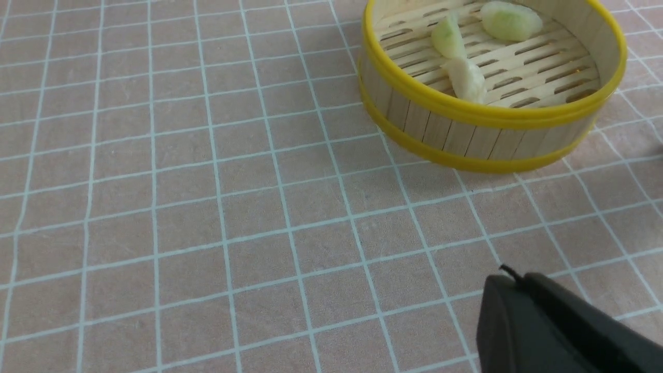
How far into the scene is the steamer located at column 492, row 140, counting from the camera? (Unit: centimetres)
approximately 35.7 centimetres
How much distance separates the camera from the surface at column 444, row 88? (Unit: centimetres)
approximately 40.6 centimetres
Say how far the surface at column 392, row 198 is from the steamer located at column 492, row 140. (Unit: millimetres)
approximately 88 millimetres
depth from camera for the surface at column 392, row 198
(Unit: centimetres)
approximately 37.1 centimetres
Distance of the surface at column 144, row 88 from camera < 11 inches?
no
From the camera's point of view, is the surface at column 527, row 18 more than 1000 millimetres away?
no
